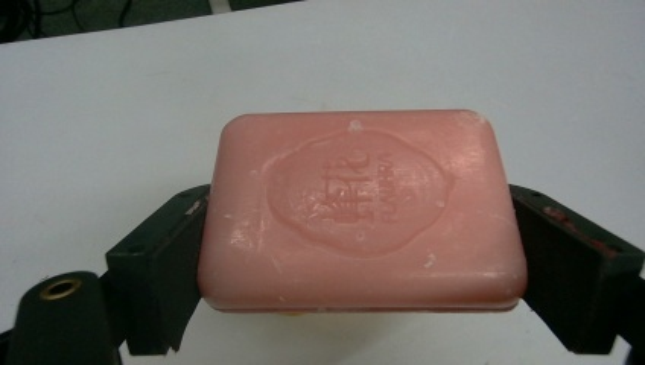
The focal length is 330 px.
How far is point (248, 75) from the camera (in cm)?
26.7
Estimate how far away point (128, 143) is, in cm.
22.8
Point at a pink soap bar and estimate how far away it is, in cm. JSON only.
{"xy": [361, 215], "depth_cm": 7.4}
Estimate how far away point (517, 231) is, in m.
0.076
